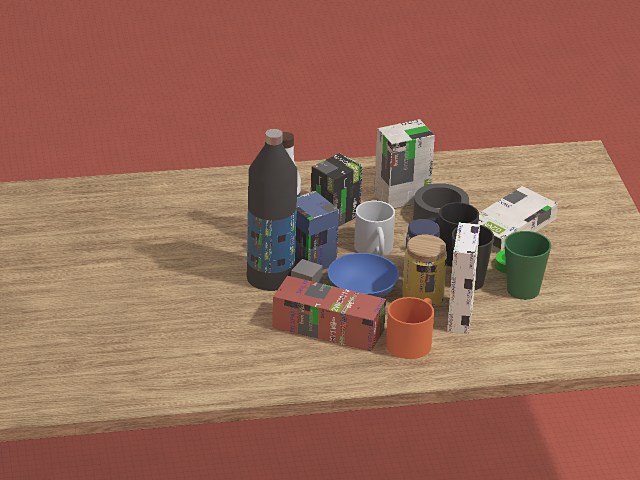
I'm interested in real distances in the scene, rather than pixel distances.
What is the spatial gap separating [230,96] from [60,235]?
69.97 inches

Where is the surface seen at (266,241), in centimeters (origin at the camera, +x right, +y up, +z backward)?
(-9.6, -0.3, -421.9)

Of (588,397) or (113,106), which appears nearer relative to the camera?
(588,397)

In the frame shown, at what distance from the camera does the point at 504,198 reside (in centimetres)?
449.4

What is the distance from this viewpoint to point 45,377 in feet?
13.268

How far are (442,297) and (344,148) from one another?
5.635 ft

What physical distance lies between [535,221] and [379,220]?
0.299m

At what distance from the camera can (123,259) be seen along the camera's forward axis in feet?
14.264

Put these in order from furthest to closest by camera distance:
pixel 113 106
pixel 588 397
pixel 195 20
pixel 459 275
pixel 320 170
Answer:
pixel 195 20 → pixel 113 106 → pixel 588 397 → pixel 320 170 → pixel 459 275

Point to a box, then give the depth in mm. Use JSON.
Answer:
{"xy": [403, 162], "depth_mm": 4465}

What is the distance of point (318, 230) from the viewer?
14.042 ft

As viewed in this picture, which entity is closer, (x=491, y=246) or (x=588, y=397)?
(x=491, y=246)

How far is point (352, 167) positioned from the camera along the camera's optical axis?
4.422 metres

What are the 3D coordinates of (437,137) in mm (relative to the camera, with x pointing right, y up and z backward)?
(301, 262, -5990)

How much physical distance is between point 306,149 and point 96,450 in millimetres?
1291

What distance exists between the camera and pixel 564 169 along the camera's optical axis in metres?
4.657

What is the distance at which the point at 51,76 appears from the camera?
20.284ft

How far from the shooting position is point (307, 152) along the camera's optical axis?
19.390ft
